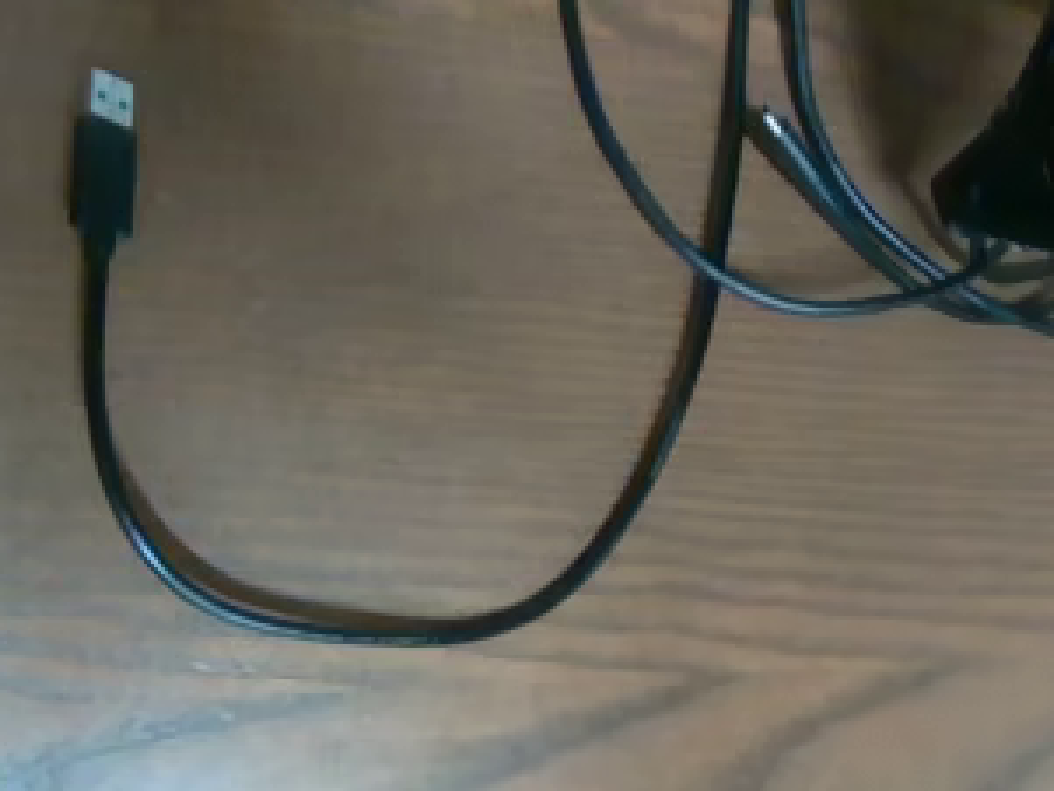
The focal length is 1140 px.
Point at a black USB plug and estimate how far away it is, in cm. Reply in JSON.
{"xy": [106, 117], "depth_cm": 27.8}
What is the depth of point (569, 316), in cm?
31.6
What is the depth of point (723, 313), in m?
0.331
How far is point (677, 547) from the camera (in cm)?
32.5
